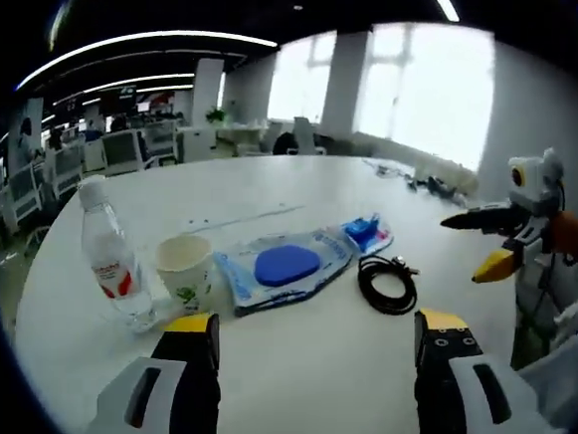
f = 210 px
Check whether the surface at (287,104) lies at a greater depth than the white table at (299,378). Answer: Yes
If I drew a straight line from the paper cup at (187,270) to the white table at (299,378), how long would it be? In inches, please. Answer: 6.2
Find the distance between the paper cup at (187,270) and the camera. In inches, please. Answer: 7.4
Depth difference? the surface at (213,135) vs. the surface at (257,313). In inches, please. Answer: 101.9
Which is nearer to the camera, would you say: the surface at (424,206) or the surface at (319,108)? Answer: surface at (424,206)
From where this photo was taken, how far away is the surface at (241,238)? In inches, please. Answer: 15.2
